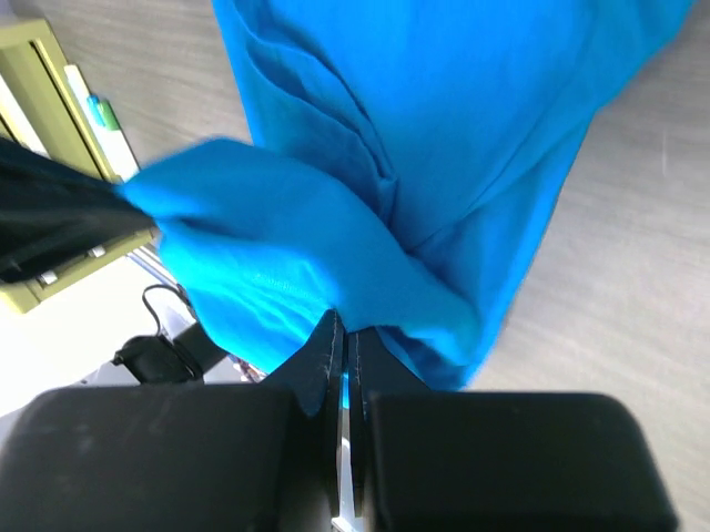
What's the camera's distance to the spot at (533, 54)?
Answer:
Close to 15.1 centimetres.
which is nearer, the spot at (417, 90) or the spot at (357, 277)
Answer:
That would be the spot at (357, 277).
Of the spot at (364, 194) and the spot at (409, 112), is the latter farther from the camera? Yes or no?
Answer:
No
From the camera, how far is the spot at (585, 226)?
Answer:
Its depth is about 18.5 centimetres.
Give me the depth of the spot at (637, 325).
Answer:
Maybe 19.5 centimetres.
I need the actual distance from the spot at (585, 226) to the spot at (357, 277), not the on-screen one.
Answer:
Just about 10.7 centimetres.
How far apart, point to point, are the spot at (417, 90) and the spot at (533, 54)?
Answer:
Looks like 5.1 centimetres.
